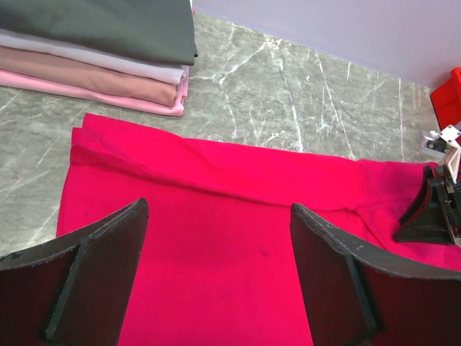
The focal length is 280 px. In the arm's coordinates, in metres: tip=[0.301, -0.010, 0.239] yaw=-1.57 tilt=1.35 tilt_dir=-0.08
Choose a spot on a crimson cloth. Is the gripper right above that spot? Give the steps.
Crimson cloth: pixel (217, 282)
Going straight down, the gripper lands at: (162, 265)
Error right in the image: about 0.070 m
Error up in the image: about -0.017 m
Image right, in the arm's axes = (cos(yaw), sin(yaw)) = (cos(-1.57), sin(-1.57)) = (0.001, -1.000)
Image up, in the arm's axes = (-sin(yaw), cos(yaw)) = (1.000, 0.001)
Move = error right * image right + error up * image up = 0.070 * (0.001, -1.000) + (-0.017) * (1.000, 0.001) = (-0.017, -0.070) m
Goal = tip + move = (0.301, -0.010) + (-0.017, -0.070) = (0.284, -0.080) m
Length of the move = sqrt((-0.017)^2 + (-0.070)^2) = 0.072 m
Lined up (within 0.02 m)? 0.072 >= 0.02, so no
